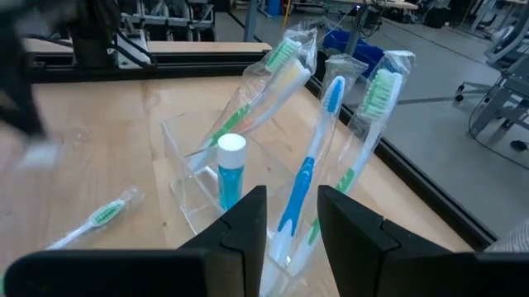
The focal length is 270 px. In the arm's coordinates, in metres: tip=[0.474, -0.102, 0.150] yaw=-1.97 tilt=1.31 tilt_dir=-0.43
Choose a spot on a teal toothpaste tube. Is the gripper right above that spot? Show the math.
Teal toothpaste tube: pixel (230, 149)
Spot straight below the gripper: below the image
Error right in the image ≈ -0.032 m
Error up in the image ≈ 0.086 m
Image right, in the arm's axes = (cos(yaw), sin(yaw)) = (cos(-1.97), sin(-1.97)) = (-0.389, -0.921)
Image up, in the arm's axes = (-sin(yaw), cos(yaw)) = (0.921, -0.389)
Move = error right × image right + error up × image up = -0.032 × (-0.389, -0.921) + 0.086 × (0.921, -0.389) = (0.092, -0.004) m
Target = tip + move = (0.474, -0.102) + (0.092, -0.004) = (0.566, -0.106) m
Distance to move = √(0.092² + (-0.004)²) = 0.092 m
Lined up (within 0.02 m)? 0.092 ≥ 0.02, so no
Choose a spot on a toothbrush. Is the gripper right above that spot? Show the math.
Toothbrush: pixel (331, 100)
Spot straight below the gripper: below the image
Error right in the image ≈ 0.037 m
Error up in the image ≈ 0.102 m
Image right, in the arm's axes = (cos(yaw), sin(yaw)) = (cos(-1.97), sin(-1.97)) = (-0.389, -0.921)
Image up, in the arm's axes = (-sin(yaw), cos(yaw)) = (0.921, -0.389)
Move = error right × image right + error up × image up = 0.037 × (-0.389, -0.921) + 0.102 × (0.921, -0.389) = (0.080, -0.074) m
Target = tip + move = (0.474, -0.102) + (0.080, -0.074) = (0.554, -0.176) m
Distance to move = √(0.080² + (-0.074)²) = 0.109 m
Lined up (within 0.02 m)? 0.109 ≥ 0.02, so no
